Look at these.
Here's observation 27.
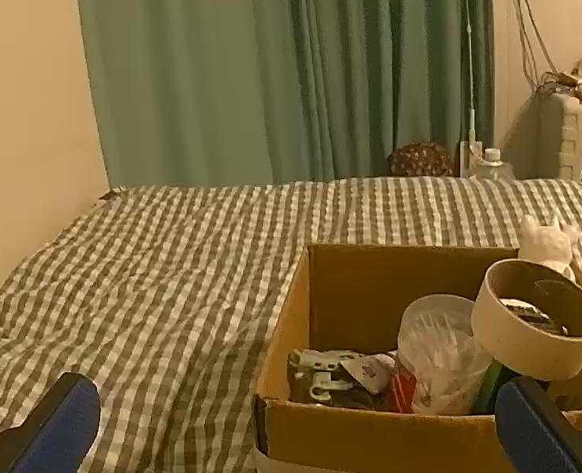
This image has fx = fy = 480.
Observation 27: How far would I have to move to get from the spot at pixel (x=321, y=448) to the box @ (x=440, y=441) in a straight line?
The segment joining the spot at pixel (x=321, y=448) and the box @ (x=440, y=441) has a length of 2.3 inches.

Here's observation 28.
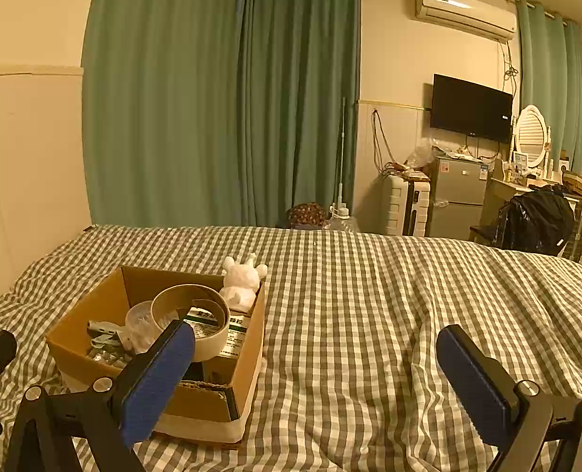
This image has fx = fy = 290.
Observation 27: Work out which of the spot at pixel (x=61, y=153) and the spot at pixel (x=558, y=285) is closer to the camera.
Of the spot at pixel (x=61, y=153) and the spot at pixel (x=558, y=285), the one in front from the camera's view is the spot at pixel (x=558, y=285).

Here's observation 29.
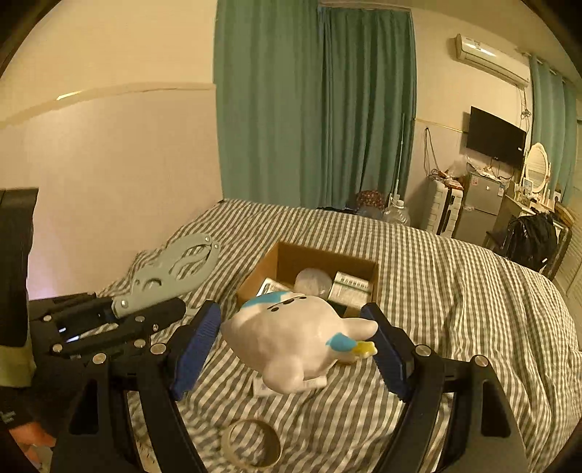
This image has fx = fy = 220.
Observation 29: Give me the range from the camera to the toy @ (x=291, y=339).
From where the picture was taken, the toy @ (x=291, y=339) is about 3.3 inches away.

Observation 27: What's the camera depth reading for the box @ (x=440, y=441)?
The estimated depth of the box @ (x=440, y=441) from the camera is 8.2 inches.

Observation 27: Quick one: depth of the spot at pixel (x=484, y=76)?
The picture puts the spot at pixel (x=484, y=76) at a depth of 81.9 inches.

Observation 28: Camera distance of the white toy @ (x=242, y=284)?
As far as I can tell, the white toy @ (x=242, y=284) is 13.2 inches from the camera.

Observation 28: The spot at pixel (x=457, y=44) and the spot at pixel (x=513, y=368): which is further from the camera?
Of the spot at pixel (x=457, y=44) and the spot at pixel (x=513, y=368), the one sitting further away is the spot at pixel (x=457, y=44).

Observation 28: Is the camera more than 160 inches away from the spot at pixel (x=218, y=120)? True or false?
False

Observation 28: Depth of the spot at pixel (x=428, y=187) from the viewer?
The depth of the spot at pixel (x=428, y=187) is 67.6 inches.

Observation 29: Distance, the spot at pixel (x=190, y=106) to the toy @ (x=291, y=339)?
The 3D distance between the spot at pixel (x=190, y=106) and the toy @ (x=291, y=339) comes to 32.5 inches.

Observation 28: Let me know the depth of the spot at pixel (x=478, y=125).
The spot at pixel (x=478, y=125) appears at a camera distance of 71.9 inches.

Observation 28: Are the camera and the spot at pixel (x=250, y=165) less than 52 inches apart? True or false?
False

